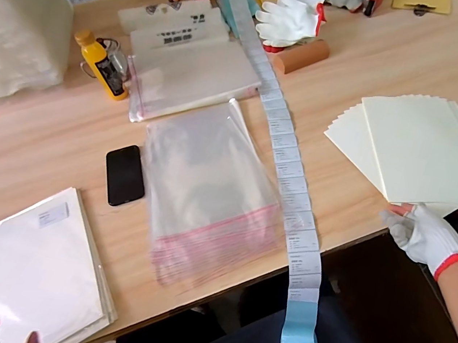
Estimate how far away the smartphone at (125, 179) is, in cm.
61.7
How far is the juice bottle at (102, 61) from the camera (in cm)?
67.9
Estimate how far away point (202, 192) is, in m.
0.576
